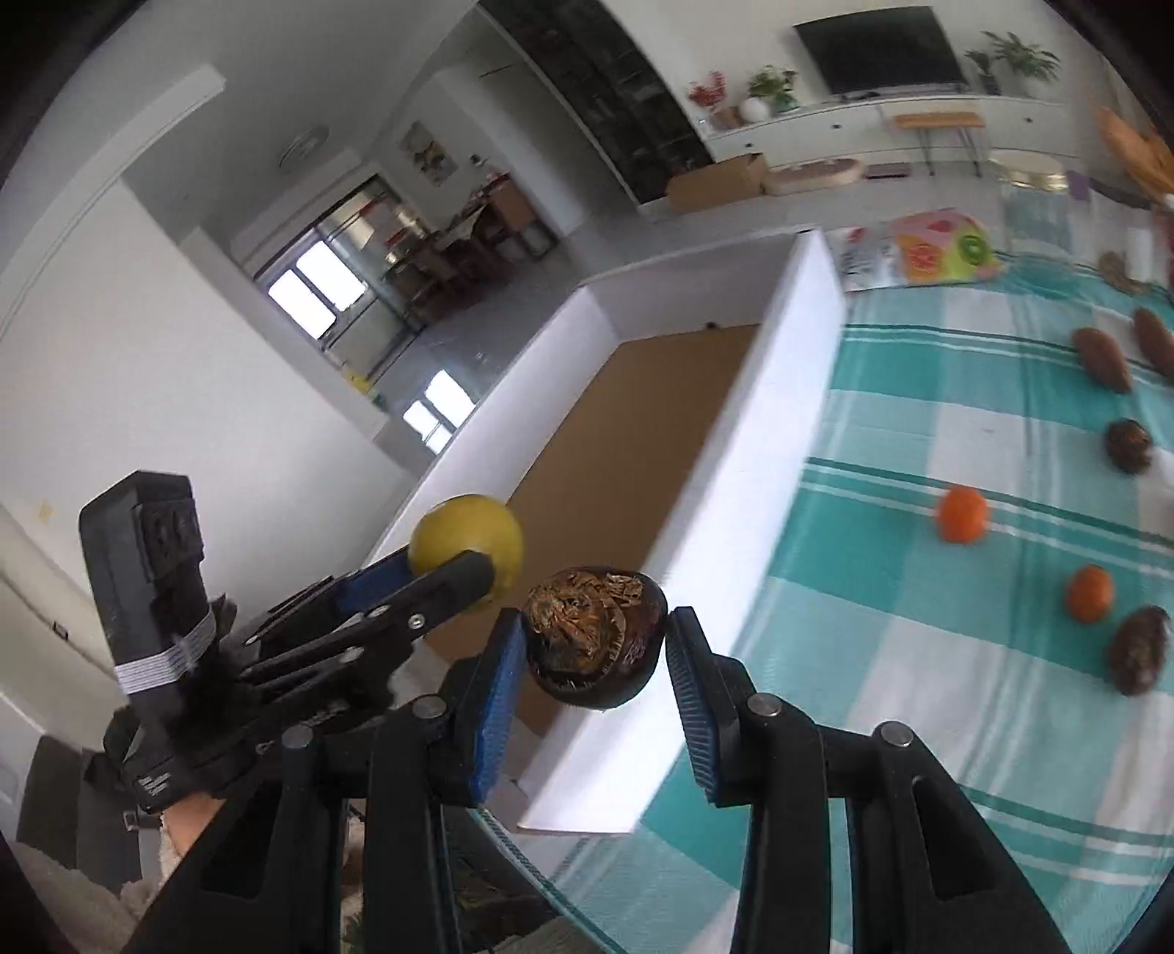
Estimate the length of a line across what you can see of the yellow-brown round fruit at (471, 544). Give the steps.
True size ≈ 5.0 cm
Opposite edges: (420, 521), (520, 566)
Apparent size = √((520 - 420)² + (566 - 521)²) = 110 px
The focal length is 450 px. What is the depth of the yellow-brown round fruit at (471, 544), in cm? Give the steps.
Depth = focal length × true size / apparent size = 450 × 5.0 / 110 = 20.5 cm
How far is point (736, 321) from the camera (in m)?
0.422
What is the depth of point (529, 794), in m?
0.148
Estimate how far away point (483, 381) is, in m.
2.421
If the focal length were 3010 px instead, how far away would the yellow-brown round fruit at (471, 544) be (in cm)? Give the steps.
Depth = focal length × true size / apparent size = 3010 × 5.0 / 110 = 136.8 cm
